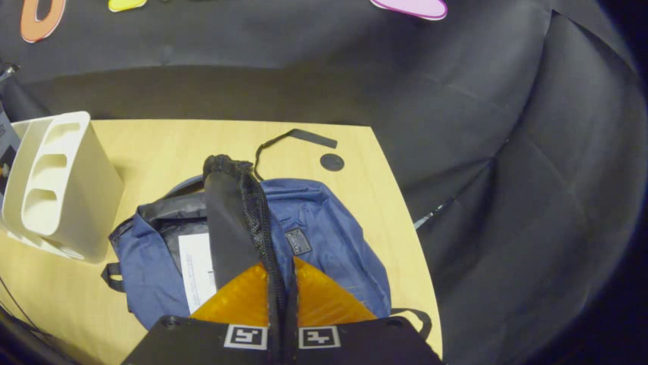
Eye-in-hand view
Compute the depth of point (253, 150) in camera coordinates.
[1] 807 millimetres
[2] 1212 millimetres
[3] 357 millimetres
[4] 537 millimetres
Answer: [4]
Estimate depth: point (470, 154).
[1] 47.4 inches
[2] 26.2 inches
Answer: [2]
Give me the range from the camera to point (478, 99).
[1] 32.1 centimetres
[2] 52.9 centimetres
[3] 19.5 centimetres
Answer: [2]
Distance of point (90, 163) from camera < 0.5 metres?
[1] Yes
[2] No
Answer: [1]
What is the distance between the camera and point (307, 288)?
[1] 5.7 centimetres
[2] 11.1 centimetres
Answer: [2]
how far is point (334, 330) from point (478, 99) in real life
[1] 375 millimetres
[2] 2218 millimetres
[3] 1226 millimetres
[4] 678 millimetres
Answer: [4]
